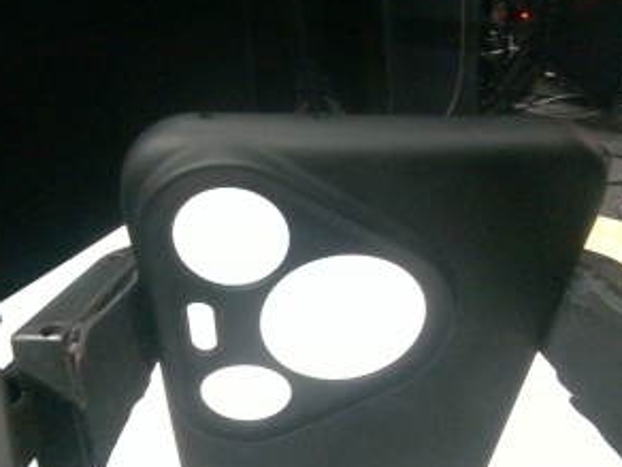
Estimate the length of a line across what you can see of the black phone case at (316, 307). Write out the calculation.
Actual span ~ 7.0 cm
Opposite edges: (152, 305), (553, 310)
Apparent span = sqrt((553 - 152)**2 + (310 - 305)**2) = 401 px
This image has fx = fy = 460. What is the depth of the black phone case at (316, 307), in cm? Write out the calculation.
Depth = focal length * actual span / apparent span = 460 * 7.0 / 401 = 8.0 cm
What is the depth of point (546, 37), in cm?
176.5
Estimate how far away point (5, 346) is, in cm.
42.0
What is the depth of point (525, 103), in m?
1.869
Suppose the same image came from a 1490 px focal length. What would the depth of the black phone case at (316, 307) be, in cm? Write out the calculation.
Depth = focal length * actual span / apparent span = 1490 * 7.0 / 401 = 26.0 cm
